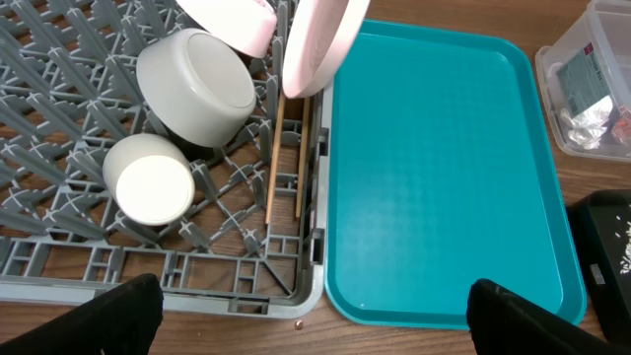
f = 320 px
**Question:** Compare the depth of the white cup at (149,187) and point (319,305); which is closer to the camera?
(A) point (319,305)
(B) the white cup at (149,187)
**Answer:** B

**Question:** At what distance from the camera does point (241,276) appear?
(A) 224 millimetres
(B) 322 millimetres
**Answer:** B

**Question:** I'm trying to tell which is farther from the camera, point (542,171) or point (471,57).
(A) point (542,171)
(B) point (471,57)
**Answer:** B

**Question:** Can you tell how far point (591,301) is from the camera?
(A) 763 millimetres
(B) 373 millimetres
**Answer:** B

**Question:** Using depth, how far is the white cup at (149,187) from point (591,301)?
(A) 88 millimetres
(B) 156 millimetres
(C) 276 millimetres
(D) 488 millimetres
**Answer:** D

